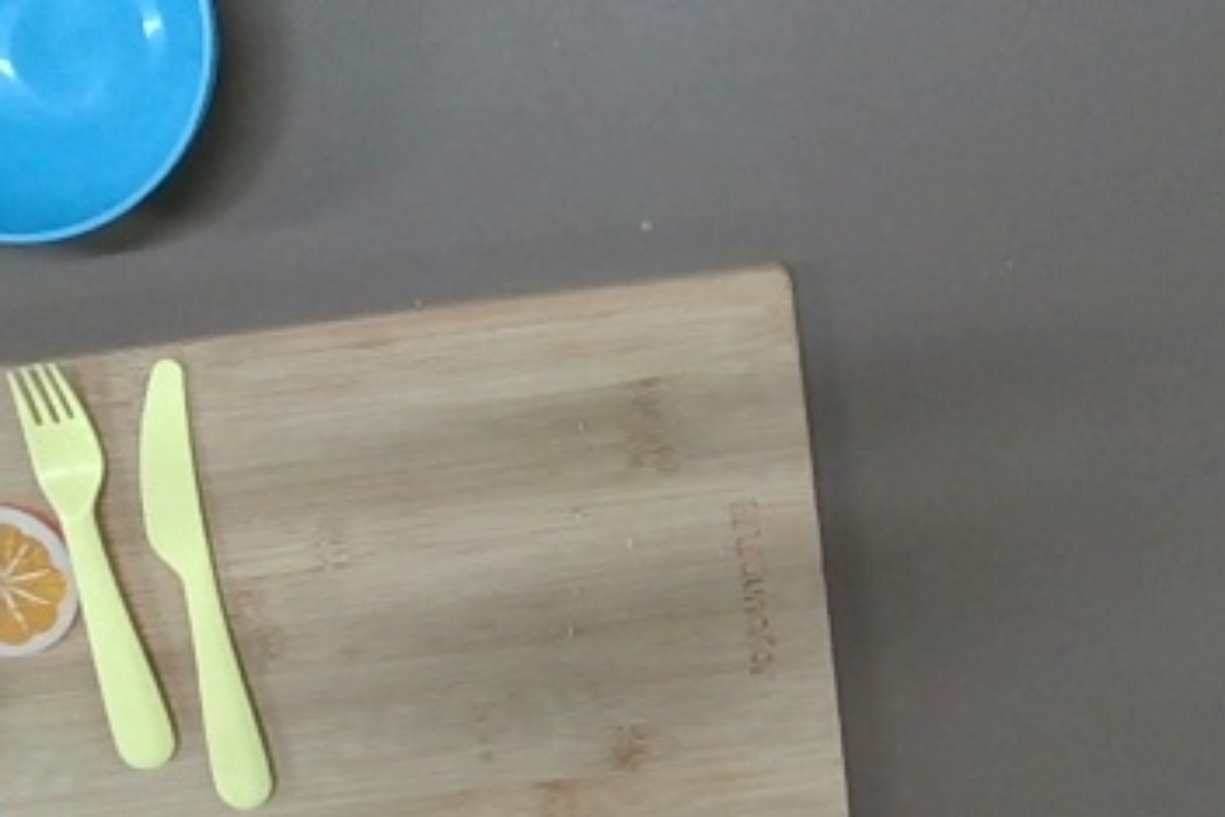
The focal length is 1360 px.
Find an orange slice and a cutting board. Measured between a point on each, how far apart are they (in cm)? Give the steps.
Orange slice: at (1, 581), depth ≈ 50.3 cm
Cutting board: at (514, 528), depth ≈ 50.2 cm
Gap in the image plane ≈ 19.3 cm
Depth gap = 50.3 - 50.2 = 0.1 cm
Total distance = √(gap in the image plane² + depth gap²) = √(19.3² + 0.1²) = 19.3 cm
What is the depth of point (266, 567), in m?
0.505
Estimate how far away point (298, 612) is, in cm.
50.8
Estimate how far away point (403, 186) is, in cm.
49.6
